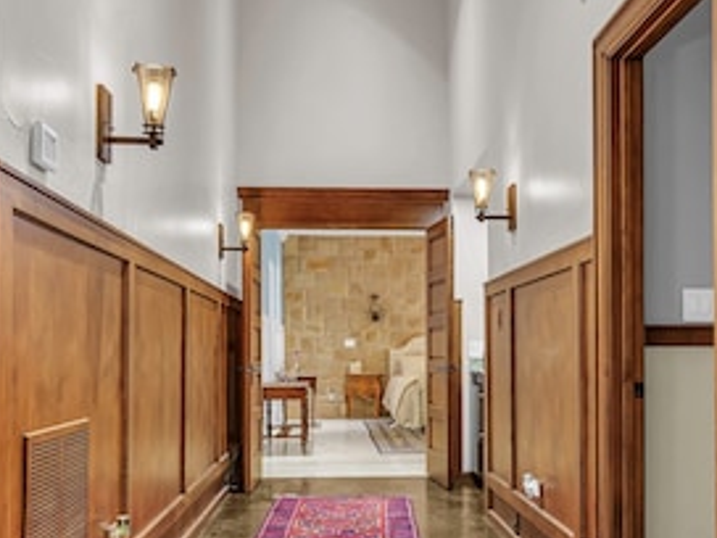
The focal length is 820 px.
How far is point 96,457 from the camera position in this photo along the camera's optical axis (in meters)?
2.64

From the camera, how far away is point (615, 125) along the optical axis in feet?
9.57

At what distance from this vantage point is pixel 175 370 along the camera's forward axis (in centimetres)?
395

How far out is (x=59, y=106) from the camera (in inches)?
93.4

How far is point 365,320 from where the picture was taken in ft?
38.4

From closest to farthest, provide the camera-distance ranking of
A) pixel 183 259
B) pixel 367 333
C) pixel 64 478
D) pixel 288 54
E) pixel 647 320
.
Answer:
pixel 64 478, pixel 647 320, pixel 183 259, pixel 288 54, pixel 367 333

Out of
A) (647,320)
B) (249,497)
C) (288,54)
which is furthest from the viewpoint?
(288,54)

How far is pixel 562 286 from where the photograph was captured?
11.3 ft

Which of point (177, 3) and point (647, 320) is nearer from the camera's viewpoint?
point (647, 320)

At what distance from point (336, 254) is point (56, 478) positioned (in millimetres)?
9640

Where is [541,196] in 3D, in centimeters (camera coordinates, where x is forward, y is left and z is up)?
(383, -85, 33)

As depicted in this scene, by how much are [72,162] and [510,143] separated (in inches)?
105

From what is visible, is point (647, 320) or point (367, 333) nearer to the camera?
point (647, 320)

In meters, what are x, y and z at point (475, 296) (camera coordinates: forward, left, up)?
(6.22, -0.89, -0.22)

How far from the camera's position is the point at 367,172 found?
659cm

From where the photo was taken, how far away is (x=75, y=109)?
2519 mm

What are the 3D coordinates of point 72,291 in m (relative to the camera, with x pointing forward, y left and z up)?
(2.46, 0.84, -0.07)

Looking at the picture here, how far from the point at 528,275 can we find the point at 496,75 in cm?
145

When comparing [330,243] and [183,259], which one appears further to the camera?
[330,243]

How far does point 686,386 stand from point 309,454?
5.33m

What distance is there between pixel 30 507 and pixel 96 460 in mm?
607

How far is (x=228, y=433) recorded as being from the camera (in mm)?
5830

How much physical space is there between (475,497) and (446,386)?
0.88 metres
